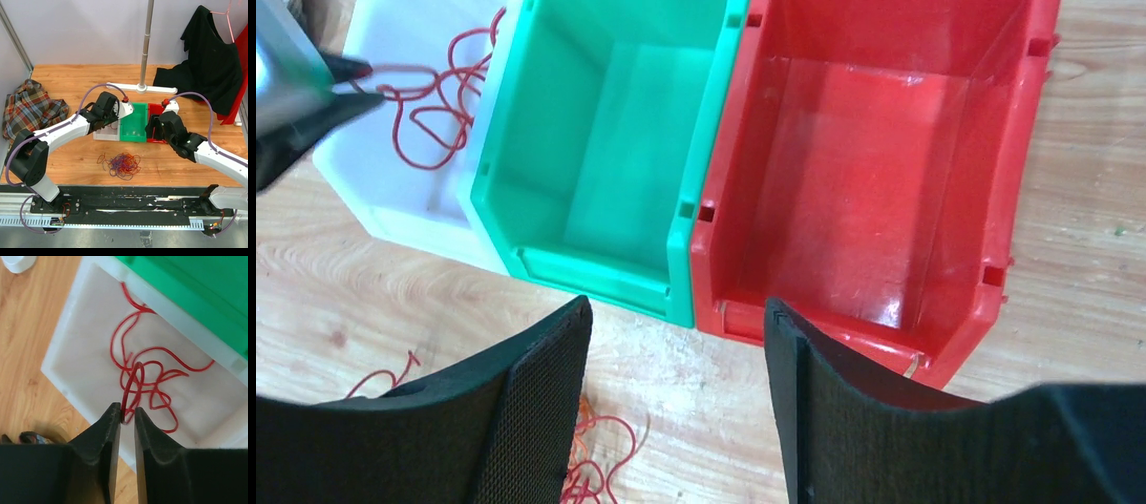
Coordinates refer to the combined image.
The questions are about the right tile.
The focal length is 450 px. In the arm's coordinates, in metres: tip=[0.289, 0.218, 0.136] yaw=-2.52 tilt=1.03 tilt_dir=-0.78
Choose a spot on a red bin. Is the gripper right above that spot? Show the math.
Red bin: at (863, 158)
Spot straight below the gripper: (727, 311)
Offset right in the image ≈ 0.072 m
Offset up in the image ≈ 0.086 m
Image right, in the arm's axes = (cos(yaw), sin(yaw)) = (cos(-2.52), sin(-2.52)) = (-0.813, -0.582)
Image up, in the arm's axes = (-sin(yaw), cos(yaw)) = (0.582, -0.813)
Move = offset right × image right + offset up × image up = 0.072 × (-0.813, -0.582) + 0.086 × (0.582, -0.813) = (-0.008, -0.112) m
New position = tip + move = (0.289, 0.218) + (-0.008, -0.112) = (0.281, 0.106) m
Length of the move = √((-0.008)² + (-0.112)²) = 0.112 m
Lined up (within 0.02 m)? 0.112 ≥ 0.02, so no
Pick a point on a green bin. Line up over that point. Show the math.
Green bin: at (602, 137)
Spot straight below the gripper: (727, 311)
Offset right in the image ≈ -0.092 m
Offset up in the image ≈ 0.115 m
Image right, in the arm's axes = (cos(yaw), sin(yaw)) = (cos(-2.52), sin(-2.52)) = (-0.813, -0.582)
Image up, in the arm's axes = (-sin(yaw), cos(yaw)) = (0.582, -0.813)
Move = offset right × image right + offset up × image up = -0.092 × (-0.813, -0.582) + 0.115 × (0.582, -0.813) = (0.142, -0.040) m
New position = tip + move = (0.289, 0.218) + (0.142, -0.040) = (0.431, 0.178) m
Length of the move = √(0.142² + (-0.040)²) = 0.148 m
Already lined up (within 0.02 m)? 0.148 ≥ 0.02, so no
